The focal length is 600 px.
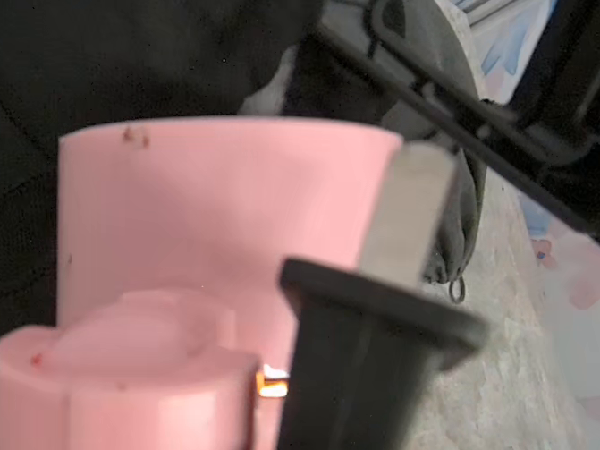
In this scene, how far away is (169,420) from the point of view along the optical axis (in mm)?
60

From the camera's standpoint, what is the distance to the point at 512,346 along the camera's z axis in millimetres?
650

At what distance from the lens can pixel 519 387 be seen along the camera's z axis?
630mm

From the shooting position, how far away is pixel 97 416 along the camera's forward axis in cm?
5.7

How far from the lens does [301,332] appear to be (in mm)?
65

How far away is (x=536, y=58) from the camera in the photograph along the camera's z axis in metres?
0.160

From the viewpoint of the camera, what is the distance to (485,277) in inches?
25.47

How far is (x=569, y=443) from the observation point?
68.8 centimetres
